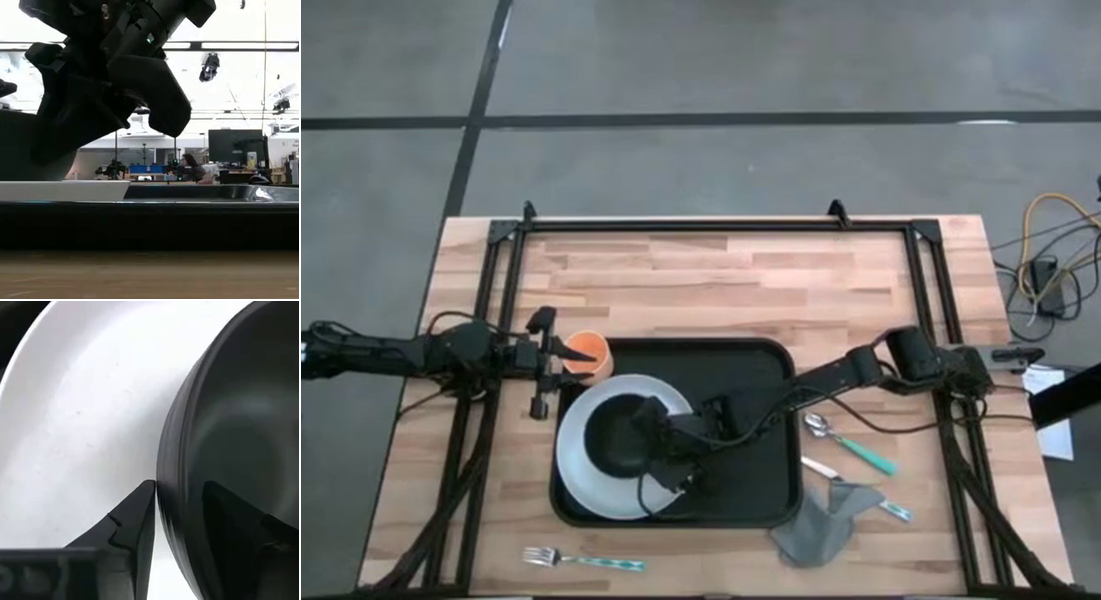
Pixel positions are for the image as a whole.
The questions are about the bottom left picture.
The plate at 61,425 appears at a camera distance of 128 mm.
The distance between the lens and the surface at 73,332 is 125 mm.
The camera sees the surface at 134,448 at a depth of 145 mm.
